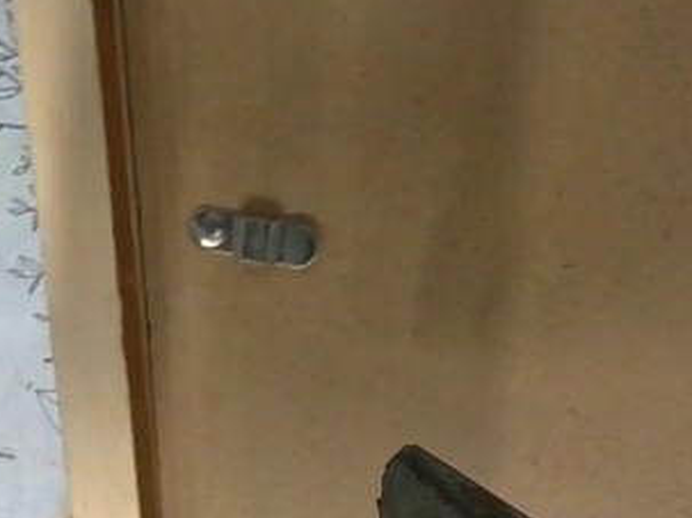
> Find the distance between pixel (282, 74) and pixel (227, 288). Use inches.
Estimated: 1.5in.
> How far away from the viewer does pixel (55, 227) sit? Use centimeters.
Around 17.4cm.
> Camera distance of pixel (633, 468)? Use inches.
I'd estimate 6.4in.
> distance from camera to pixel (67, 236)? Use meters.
0.173m or so.
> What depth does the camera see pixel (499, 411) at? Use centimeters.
16.6cm or so.
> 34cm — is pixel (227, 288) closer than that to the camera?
Yep
